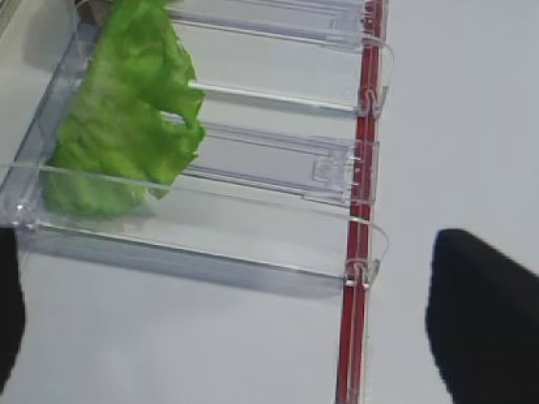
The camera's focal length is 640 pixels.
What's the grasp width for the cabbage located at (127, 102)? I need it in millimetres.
66 millimetres
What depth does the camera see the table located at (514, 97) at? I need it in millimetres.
382 millimetres
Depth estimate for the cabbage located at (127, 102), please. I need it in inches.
11.4 inches
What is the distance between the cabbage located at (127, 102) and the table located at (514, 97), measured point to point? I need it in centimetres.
23.5 centimetres
